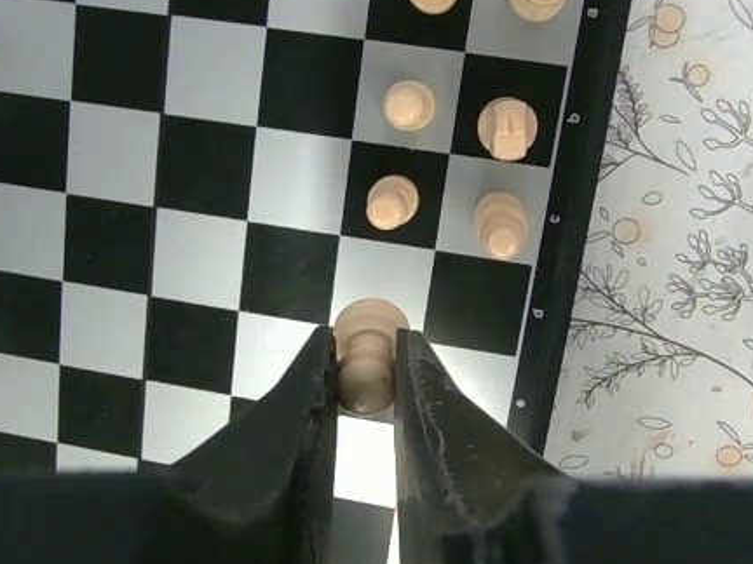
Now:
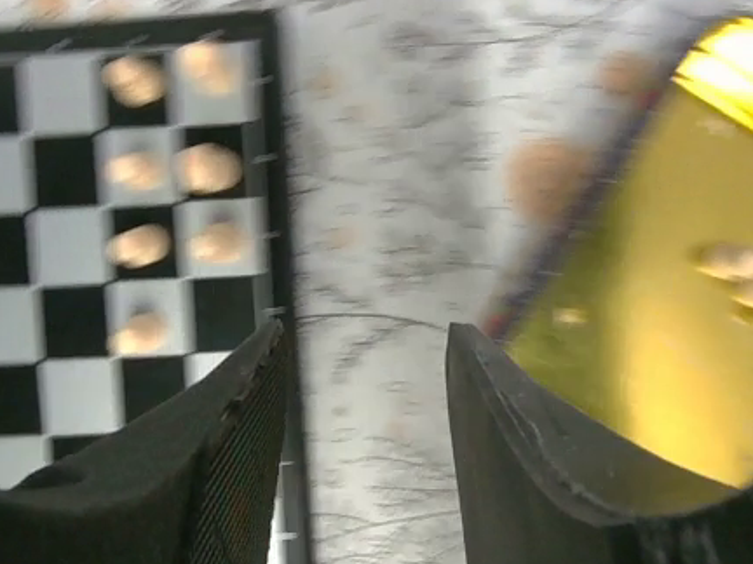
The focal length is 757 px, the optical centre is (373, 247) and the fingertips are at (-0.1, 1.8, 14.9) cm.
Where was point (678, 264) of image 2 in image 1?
out of view
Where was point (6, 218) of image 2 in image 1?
[229, 128]
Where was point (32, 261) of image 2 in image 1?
[252, 190]
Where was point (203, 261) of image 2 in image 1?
[464, 237]
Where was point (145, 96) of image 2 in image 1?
[431, 3]
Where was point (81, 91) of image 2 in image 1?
out of view
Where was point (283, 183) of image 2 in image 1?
[581, 153]
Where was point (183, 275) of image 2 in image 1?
[437, 247]
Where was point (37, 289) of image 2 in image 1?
[253, 224]
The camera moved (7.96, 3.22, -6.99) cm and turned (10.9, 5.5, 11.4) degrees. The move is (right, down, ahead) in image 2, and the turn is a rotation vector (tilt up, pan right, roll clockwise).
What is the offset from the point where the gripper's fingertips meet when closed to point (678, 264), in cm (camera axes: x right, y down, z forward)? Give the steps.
In image 1: out of view, so can't triangulate
Estimated depth ≈ 32.3 cm
Right of the camera = (x - centre x) * depth / focal length = (678 - 373) * 32.3 / 757 = 13.0 cm
Down from the camera = (y - centre y) * depth / focal length = (264 - 247) * 32.3 / 757 = 0.7 cm
Offset = (right, down, depth) - fingertips = (13.0, 0.7, 32.3) - (-0.1, 1.8, 14.9) = (13.1, -1.1, 17.4) cm
If I closed now, would that point be between the fingertips? no
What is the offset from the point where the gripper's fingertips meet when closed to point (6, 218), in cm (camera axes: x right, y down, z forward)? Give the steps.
In image 1: (229, 128)
Lens distortion: small
With the camera's turn undone = (229, 128) rotated by (-10.9, -5.5, -11.4) degrees = (147, 310)
Shift in x = 147 - 6 = 141 px
Pixels from centre = 147 - 373 = -226 px
Depth = (focal length * move right - pixels from centre * move ahead) / shift = (757 * 7.96 - (-226) * (-6.99)) / 141 = (6025.72 - 1579.74) / 141 = 4445.98 / 141 = 31.5 cm
Right of the camera ≈ -15.5 cm
Down from the camera ≈ -1.2 cm
Offset = (right, down, depth) - fingertips = (-15.5, -1.2, 31.5) - (-0.1, 1.8, 14.9) = (-15.4, -3.0, 16.6) cm
If I closed now, would that point be between the fingertips? no
